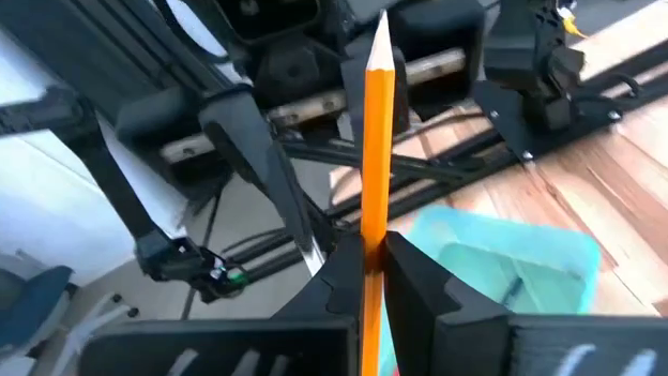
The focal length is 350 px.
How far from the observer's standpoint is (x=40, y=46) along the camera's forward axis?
2349mm

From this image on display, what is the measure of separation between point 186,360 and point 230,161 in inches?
4.85

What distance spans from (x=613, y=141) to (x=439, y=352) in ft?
1.620

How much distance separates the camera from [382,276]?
9.8 centimetres

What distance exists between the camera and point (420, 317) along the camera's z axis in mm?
65

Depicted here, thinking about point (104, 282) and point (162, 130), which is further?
point (104, 282)

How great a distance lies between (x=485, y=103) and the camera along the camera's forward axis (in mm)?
538

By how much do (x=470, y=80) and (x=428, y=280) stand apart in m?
0.134

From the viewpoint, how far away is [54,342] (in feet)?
9.014

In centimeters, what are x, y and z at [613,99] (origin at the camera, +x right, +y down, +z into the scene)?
(36.1, -11.5, 43.2)

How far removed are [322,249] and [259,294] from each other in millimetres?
1551

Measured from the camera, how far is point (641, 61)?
44.5 centimetres

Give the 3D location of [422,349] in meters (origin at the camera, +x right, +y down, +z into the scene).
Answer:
(0.017, 0.031, 0.065)

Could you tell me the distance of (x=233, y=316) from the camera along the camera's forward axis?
1.957 meters

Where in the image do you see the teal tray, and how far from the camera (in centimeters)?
(509, 264), 39.3 centimeters

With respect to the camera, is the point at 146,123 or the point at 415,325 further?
the point at 146,123

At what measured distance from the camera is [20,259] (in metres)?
2.336

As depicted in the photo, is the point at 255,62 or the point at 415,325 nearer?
the point at 415,325
